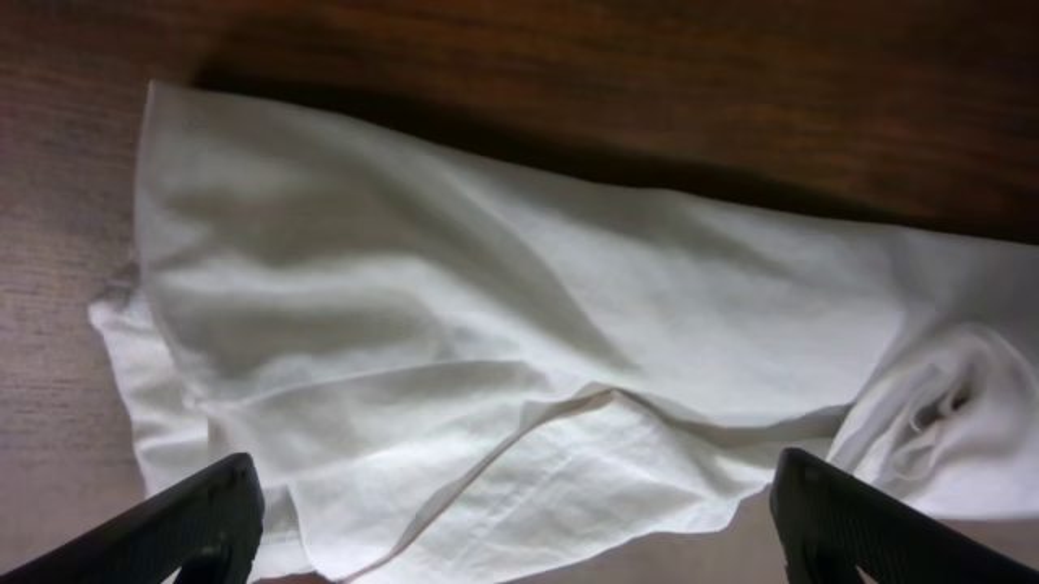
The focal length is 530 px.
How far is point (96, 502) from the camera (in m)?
0.192
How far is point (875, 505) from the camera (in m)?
0.071
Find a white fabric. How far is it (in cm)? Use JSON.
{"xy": [513, 356], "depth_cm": 16.4}
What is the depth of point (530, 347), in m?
0.162
